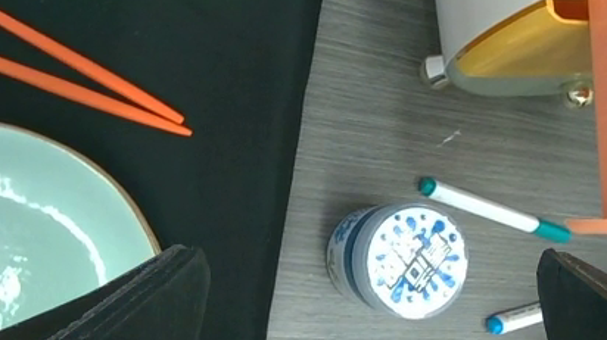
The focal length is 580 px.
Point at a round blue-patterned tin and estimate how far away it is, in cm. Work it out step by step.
Pixel: (398, 259)
Endpoints: (380, 308), (416, 205)
Size in the image = sqrt((416 - 380)^2 + (308 - 205)^2) = 109 px
True size: about 5.8 cm
Distance from the camera = focal length * true size / size in the image = 580 * 5.8 / 109 = 30.9 cm
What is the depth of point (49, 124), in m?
0.309
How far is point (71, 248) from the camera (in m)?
0.302
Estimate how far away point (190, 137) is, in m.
0.335
